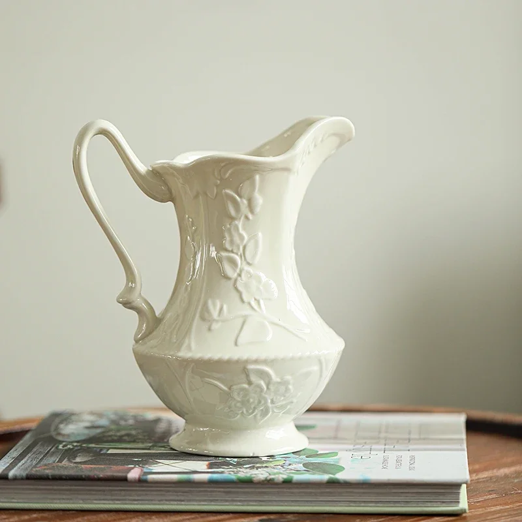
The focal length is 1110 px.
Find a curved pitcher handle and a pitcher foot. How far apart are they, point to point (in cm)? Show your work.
Curved pitcher handle: at (98, 211), depth ~ 73.3 cm
Pitcher foot: at (239, 442), depth ~ 71.1 cm
Difference in the image plane ~ 17.6 cm
Depth difference = 73.3 - 71.1 = 2.2 cm
Total distance = sqrt(difference in the image plane**2 + depth difference**2) = sqrt(17.6**2 + 2.2**2) = 17.7 cm
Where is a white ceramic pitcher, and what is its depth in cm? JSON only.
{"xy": [231, 289], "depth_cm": 71.1}
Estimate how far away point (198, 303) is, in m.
0.714
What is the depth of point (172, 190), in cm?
73.7
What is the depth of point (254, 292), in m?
0.710
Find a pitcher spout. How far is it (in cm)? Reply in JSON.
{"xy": [308, 139], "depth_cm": 71.2}
